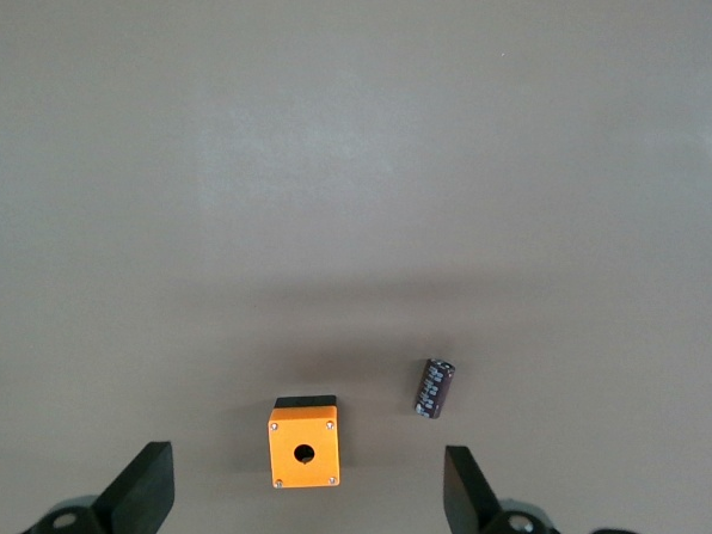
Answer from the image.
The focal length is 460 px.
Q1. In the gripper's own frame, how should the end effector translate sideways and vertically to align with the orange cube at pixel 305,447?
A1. 2.9 cm to the left; 15.8 cm down

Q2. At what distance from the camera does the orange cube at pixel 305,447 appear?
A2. around 51.6 cm

